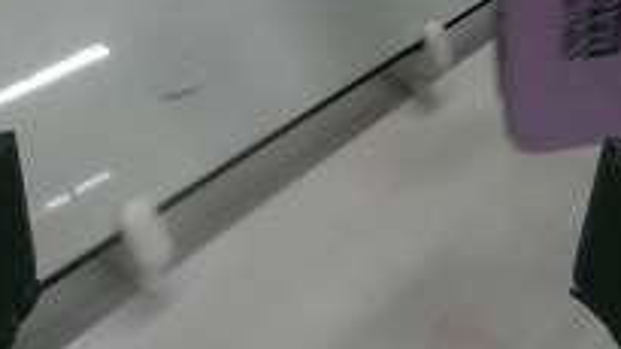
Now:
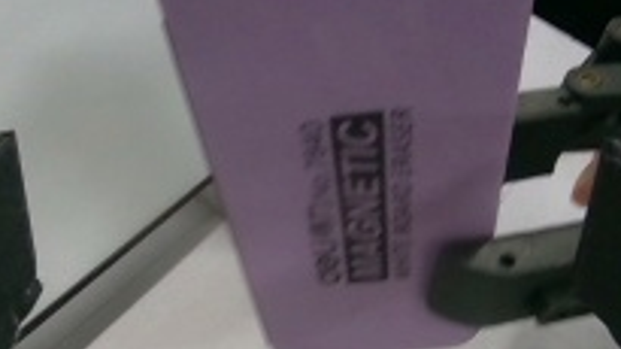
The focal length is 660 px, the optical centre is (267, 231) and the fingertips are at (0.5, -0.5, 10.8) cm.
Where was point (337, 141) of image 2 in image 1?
out of view
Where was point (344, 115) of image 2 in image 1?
out of view
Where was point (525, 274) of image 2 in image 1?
out of view
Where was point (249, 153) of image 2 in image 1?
out of view
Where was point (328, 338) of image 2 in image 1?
[560, 124]
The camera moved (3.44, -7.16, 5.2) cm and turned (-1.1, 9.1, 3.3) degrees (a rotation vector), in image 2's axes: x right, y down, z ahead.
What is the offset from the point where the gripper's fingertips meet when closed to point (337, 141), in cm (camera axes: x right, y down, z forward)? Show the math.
In image 1: out of view, so can't triangulate
Depth by eye ≈ 11.3 cm
Right of the camera = (x − centre x) × depth ÷ focal length = (337 − 267) × 11.3 ÷ 660 = 1.2 cm
Down from the camera = (y − centre y) × depth ÷ focal length = (141 − 231) × 11.3 ÷ 660 = -1.5 cm
Offset = (right, down, depth) − fingertips = (1.2, -1.5, 11.3) − (0.5, -0.5, 10.8) = (0.7, -1.0, 0.5) cm
Between the fingers? maybe
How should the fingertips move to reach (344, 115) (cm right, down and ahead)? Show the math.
In image 1: out of view, so can't triangulate
Depth by eye ≈ 10.9 cm
Right of the camera = (x − centre x) × depth ÷ focal length = (344 − 267) × 10.9 ÷ 660 = 1.3 cm
Down from the camera = (y − centre y) × depth ÷ focal length = (115 − 231) × 10.9 ÷ 660 = -1.9 cm
Offset = (right, down, depth) − fingertips = (1.3, -1.9, 10.9) − (0.5, -0.5, 10.8) = (0.8, -1.4, 0.1) cm
Between the fingers? maybe
